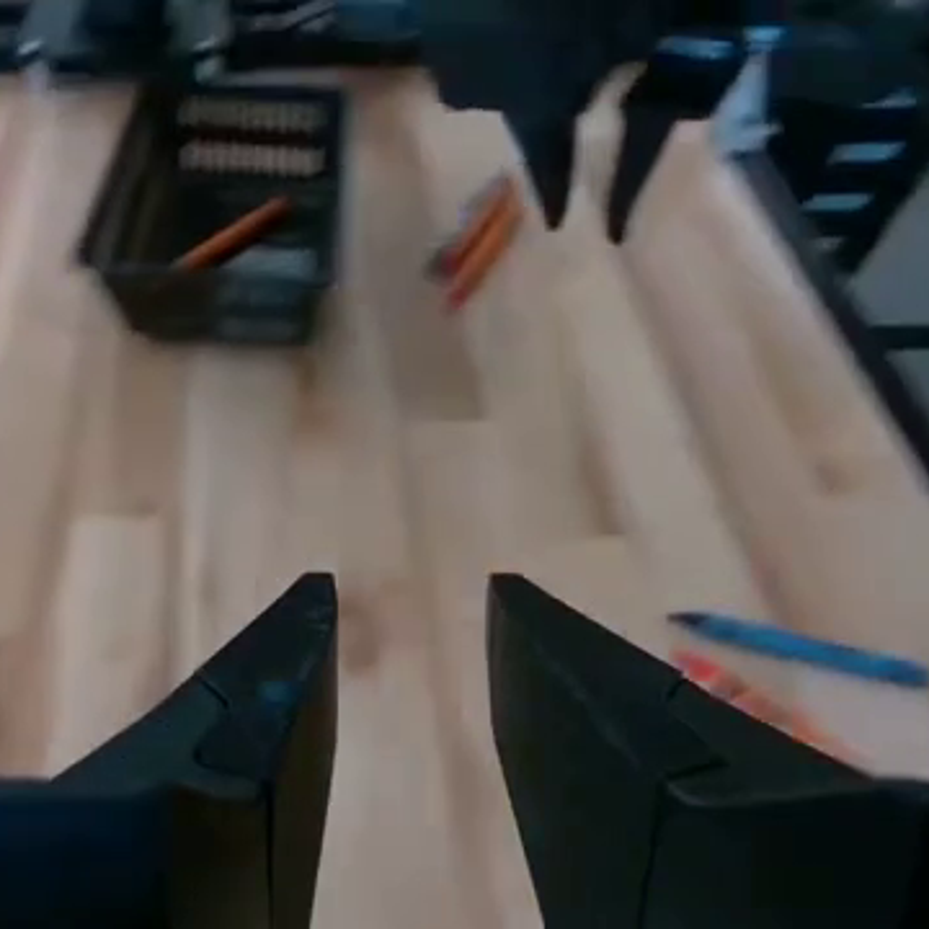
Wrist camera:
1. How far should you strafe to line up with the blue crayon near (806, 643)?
15.9 centimetres right
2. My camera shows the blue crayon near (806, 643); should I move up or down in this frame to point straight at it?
Down
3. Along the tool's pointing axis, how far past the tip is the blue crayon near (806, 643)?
16.9 centimetres
